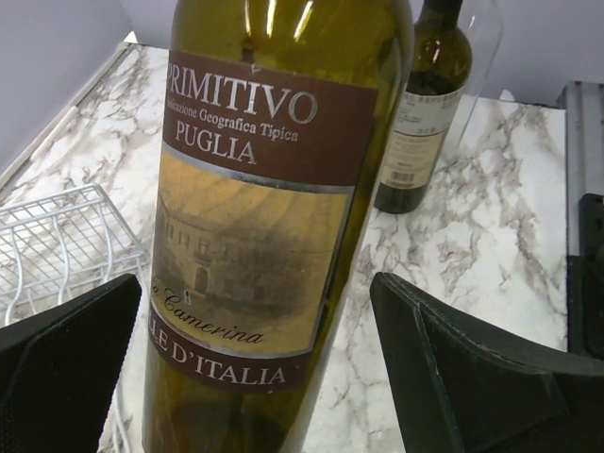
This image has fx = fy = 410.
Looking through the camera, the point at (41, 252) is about 486 millimetres away.
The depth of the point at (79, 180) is 551 millimetres.
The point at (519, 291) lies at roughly 443 millimetres from the camera.
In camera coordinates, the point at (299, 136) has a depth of 101 millimetres.
